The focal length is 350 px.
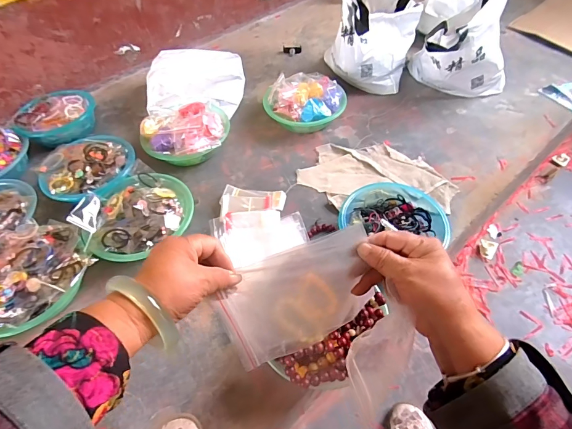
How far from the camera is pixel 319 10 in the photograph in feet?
5.58

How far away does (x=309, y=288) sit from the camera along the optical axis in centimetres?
56.6

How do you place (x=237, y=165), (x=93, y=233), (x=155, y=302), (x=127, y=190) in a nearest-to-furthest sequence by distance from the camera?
(x=155, y=302)
(x=93, y=233)
(x=127, y=190)
(x=237, y=165)

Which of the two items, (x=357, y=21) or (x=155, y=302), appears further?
(x=357, y=21)

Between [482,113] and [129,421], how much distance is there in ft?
3.94

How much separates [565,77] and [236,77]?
1130 mm

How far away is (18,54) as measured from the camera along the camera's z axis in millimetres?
1018

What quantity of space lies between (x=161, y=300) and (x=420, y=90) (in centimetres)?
115.6

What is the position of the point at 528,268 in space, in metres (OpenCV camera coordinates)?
(0.660, 0.147, 0.945)

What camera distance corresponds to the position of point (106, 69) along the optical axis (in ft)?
3.95

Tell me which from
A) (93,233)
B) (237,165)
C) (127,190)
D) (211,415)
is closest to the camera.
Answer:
(211,415)

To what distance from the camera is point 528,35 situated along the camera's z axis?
1356 mm

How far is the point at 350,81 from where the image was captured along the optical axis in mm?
1150

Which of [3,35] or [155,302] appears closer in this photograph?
[155,302]

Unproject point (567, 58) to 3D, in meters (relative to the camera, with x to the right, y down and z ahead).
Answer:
(1.035, -0.573, 1.277)

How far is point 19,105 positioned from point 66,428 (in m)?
1.23

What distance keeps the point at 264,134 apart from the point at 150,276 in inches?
32.11

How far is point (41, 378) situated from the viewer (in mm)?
207

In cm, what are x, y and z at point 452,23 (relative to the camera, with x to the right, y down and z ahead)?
(53.1, -60.7, 110.4)

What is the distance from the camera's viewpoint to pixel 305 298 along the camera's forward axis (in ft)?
1.84

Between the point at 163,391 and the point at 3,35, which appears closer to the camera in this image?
the point at 163,391

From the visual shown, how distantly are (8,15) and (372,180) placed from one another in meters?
1.09

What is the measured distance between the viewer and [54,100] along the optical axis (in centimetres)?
104.0
